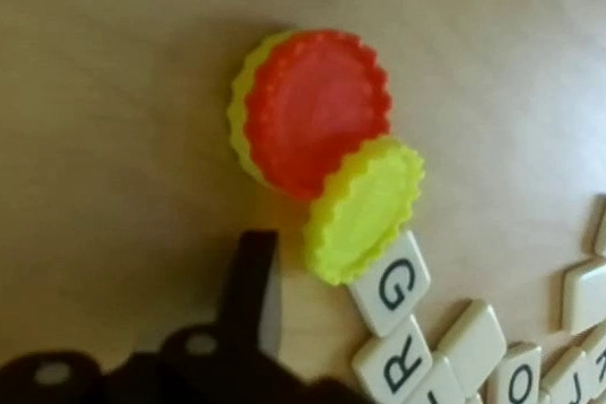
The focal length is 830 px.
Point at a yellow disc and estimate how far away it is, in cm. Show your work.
Position in the image: (373, 187)
Edges: (315, 275), (405, 144)
Size in the image = sqrt((405 - 315)^2 + (275 - 144)^2) = 159 px
Actual size ≈ 3.0 cm
Depth = focal length * actual size / size in the image = 830 * 3.0 / 159 = 15.7 cm
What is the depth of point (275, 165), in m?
0.144
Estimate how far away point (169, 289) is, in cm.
14.5
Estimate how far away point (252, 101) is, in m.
0.141
